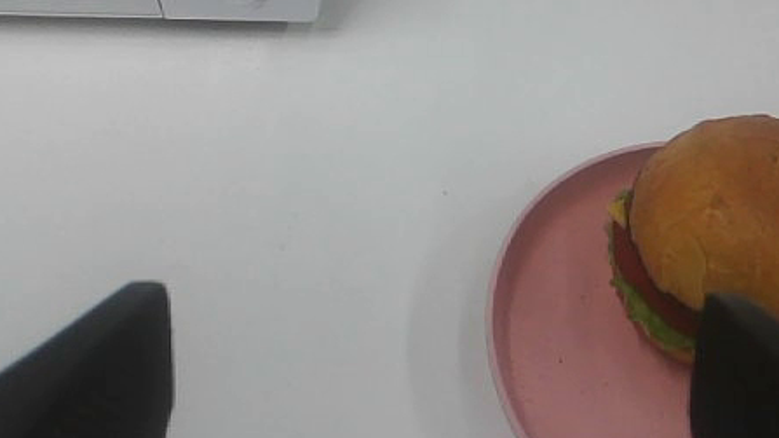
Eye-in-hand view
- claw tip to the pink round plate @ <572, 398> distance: 25.6 centimetres
